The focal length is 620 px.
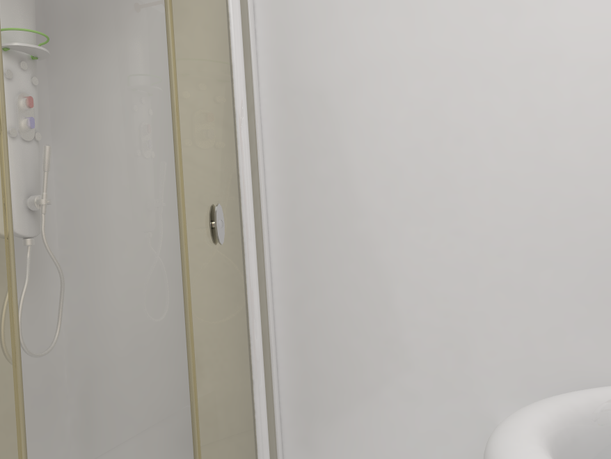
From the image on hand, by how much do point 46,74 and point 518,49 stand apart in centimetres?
166

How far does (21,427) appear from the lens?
1356mm

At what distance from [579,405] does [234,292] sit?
2.96ft

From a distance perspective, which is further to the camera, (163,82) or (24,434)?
(163,82)

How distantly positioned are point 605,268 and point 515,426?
24.5 inches

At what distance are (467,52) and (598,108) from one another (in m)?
0.39

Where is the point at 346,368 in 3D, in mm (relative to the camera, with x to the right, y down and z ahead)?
(130, 437, 1946)

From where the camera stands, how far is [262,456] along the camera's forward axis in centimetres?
177

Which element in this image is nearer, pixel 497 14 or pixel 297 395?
pixel 497 14

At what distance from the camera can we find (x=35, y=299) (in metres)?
2.17

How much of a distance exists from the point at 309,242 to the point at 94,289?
850mm

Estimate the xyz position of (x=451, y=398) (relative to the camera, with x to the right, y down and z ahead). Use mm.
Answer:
(431, 498, 1842)

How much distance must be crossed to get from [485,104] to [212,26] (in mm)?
804

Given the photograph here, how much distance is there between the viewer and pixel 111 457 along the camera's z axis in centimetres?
224

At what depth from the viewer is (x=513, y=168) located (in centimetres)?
177

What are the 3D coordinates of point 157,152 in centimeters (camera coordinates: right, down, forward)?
(-52, -27, 214)

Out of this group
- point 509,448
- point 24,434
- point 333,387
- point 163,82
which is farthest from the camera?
point 163,82

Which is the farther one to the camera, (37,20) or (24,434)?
(37,20)

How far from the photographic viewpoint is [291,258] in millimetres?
1999

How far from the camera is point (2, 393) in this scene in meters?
1.36

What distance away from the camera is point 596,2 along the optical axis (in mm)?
1688

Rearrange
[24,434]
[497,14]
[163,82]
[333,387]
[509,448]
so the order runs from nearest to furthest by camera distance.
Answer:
[509,448]
[24,434]
[497,14]
[333,387]
[163,82]

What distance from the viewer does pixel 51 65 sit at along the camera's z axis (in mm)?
2284
